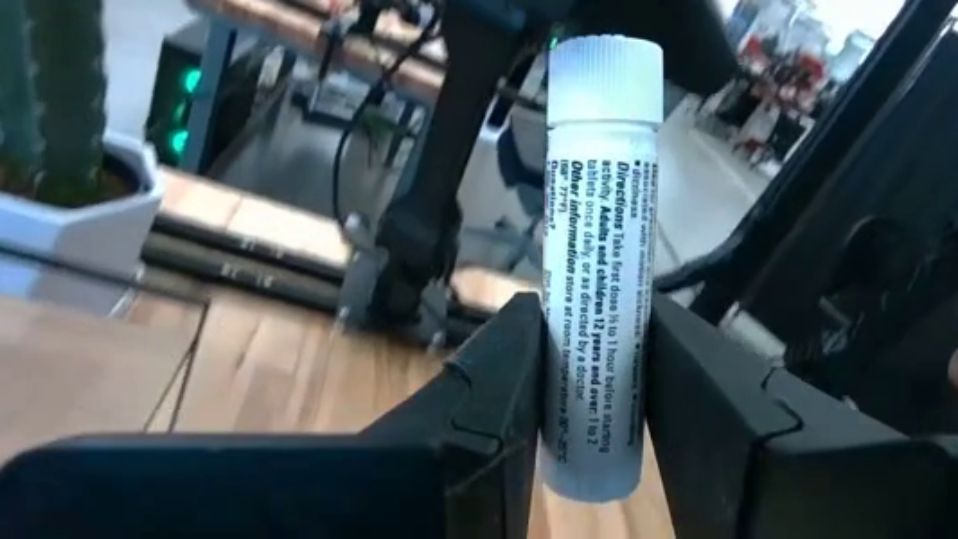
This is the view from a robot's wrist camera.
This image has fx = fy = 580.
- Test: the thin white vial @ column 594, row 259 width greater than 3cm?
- Nope
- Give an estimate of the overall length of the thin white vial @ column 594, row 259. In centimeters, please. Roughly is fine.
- Roughly 7cm
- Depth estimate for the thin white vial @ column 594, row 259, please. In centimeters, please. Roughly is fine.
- Roughly 9cm
